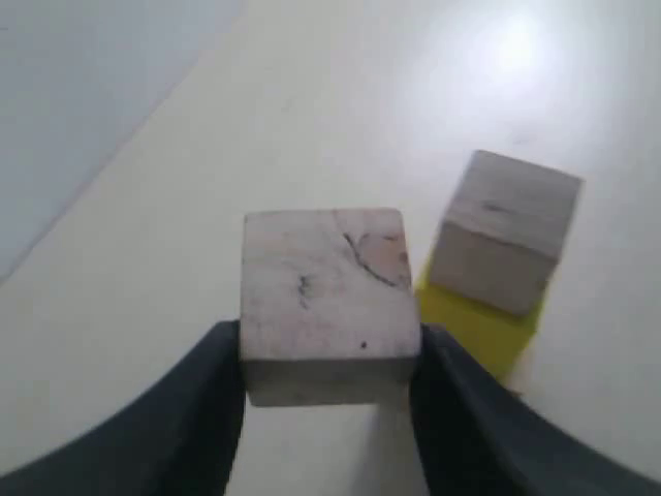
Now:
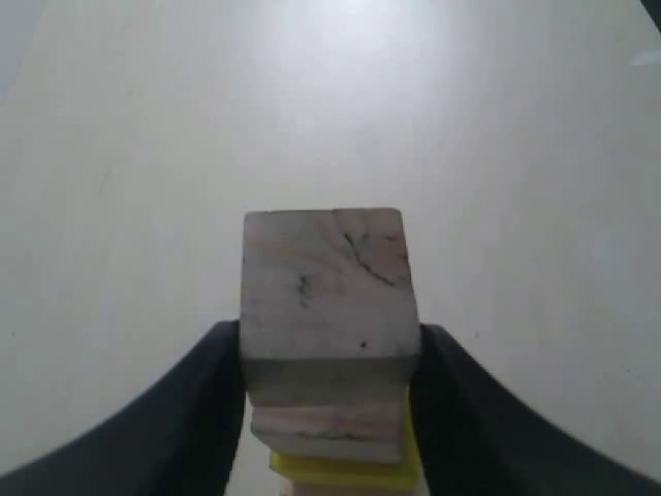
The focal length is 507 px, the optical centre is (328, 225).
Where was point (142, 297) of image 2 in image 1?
[292, 196]
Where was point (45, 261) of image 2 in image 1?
[222, 147]
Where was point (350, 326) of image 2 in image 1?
moved
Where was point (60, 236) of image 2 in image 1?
[238, 132]
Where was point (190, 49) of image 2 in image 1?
[381, 24]
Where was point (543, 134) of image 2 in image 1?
out of view
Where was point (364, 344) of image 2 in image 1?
moved
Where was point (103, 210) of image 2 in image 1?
[277, 124]
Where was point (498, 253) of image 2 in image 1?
[624, 259]
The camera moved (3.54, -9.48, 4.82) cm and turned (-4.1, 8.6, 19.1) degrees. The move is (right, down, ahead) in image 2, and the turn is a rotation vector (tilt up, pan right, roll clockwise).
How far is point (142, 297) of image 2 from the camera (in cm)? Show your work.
In image 1: (292, 196)
Lens distortion: small
Corrected for the turn = (292, 196) rotated by (4.1, -8.6, -19.1) degrees = (201, 186)
Disparity in y = 186 − 297 = -111 px
Pixels from centre = 186 − 225 = -39 px
Depth = (focal length × move down − pixels from centre × move ahead) / disparity = (507 × (-9.48) − (-39) × 4.82) / (-111) = (-4806.36 − (-187.98)) / (-111) = -4618.38 / (-111) = 41.6 cm
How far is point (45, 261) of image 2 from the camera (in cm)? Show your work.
In image 1: (222, 147)
Lens distortion: small
Corrected for the turn = (222, 147) rotated by (4.1, -8.6, -19.1) degrees = (111, 160)
Disparity in y = 160 − 261 = -101 px
Pixels from centre = 160 − 225 = -65 px
Depth = (focal length × move down − pixels from centre × move ahead) / disparity = (507 × (-9.48) − (-65) × 4.82) / (-101) = (-4806.36 − (-313.3)) / (-101) = -4493.06 / (-101) = 44.5 cm
